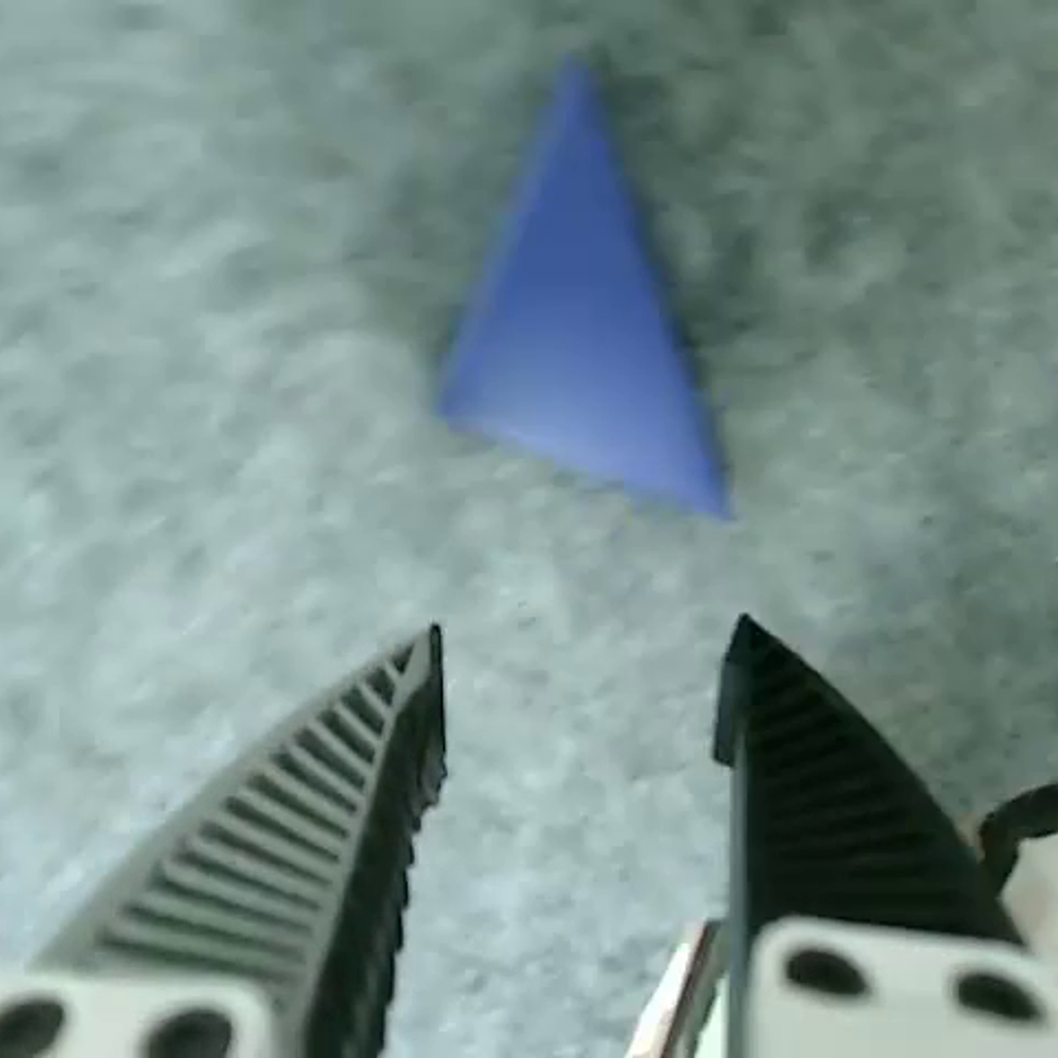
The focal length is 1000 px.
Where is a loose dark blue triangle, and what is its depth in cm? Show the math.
Position in the image: (587, 340)
Endpoints: (450, 357), (656, 286)
Size in pixels = sqrt((656 - 450)^2 + (357 - 286)^2) = 218 px
Physical size: about 3.0 cm
Depth = focal length * physical size / size in pixels = 1000 * 3.0 / 218 = 13.8 cm
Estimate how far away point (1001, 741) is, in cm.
18.7
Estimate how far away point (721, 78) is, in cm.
12.3
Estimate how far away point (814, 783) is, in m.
0.10
